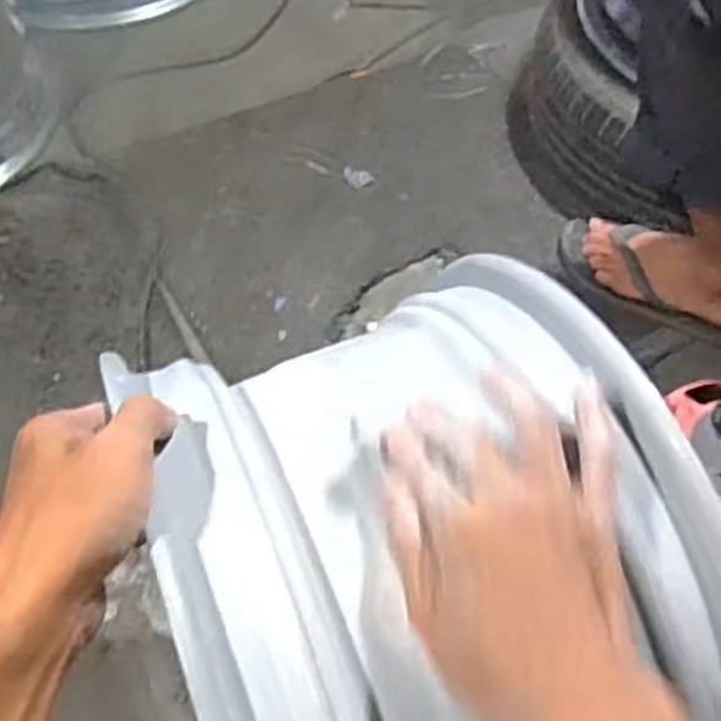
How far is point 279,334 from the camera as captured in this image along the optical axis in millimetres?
990

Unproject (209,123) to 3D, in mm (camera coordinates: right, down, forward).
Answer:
(-195, -309, 1172)

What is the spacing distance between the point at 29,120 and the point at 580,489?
103.0 centimetres

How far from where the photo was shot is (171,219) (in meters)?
1.09

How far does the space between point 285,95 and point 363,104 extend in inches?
4.28

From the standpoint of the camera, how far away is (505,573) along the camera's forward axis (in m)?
0.33

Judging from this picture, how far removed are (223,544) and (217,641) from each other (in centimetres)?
4.2

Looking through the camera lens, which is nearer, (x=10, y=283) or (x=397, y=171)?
(x=10, y=283)

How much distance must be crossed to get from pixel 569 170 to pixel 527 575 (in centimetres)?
83.8

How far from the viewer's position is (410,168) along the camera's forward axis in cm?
116.6

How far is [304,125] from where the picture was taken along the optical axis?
1.21m

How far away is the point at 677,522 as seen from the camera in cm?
39.0

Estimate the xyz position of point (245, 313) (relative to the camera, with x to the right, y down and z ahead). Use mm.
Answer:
(-128, -53, 1010)

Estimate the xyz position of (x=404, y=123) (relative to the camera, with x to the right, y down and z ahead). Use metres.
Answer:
(0.063, -0.330, 1.232)

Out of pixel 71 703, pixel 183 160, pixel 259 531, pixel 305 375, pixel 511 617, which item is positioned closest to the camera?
pixel 511 617

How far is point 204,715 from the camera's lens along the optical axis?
12.74 inches

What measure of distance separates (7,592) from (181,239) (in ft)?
2.61

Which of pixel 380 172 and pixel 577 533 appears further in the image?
pixel 380 172

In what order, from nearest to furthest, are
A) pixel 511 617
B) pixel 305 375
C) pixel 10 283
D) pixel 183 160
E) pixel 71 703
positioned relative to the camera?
pixel 511 617 < pixel 305 375 < pixel 71 703 < pixel 10 283 < pixel 183 160

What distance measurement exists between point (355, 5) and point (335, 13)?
0.04 meters

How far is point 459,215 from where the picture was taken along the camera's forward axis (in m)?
1.12

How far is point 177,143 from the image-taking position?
114.0cm

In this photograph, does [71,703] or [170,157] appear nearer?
[71,703]
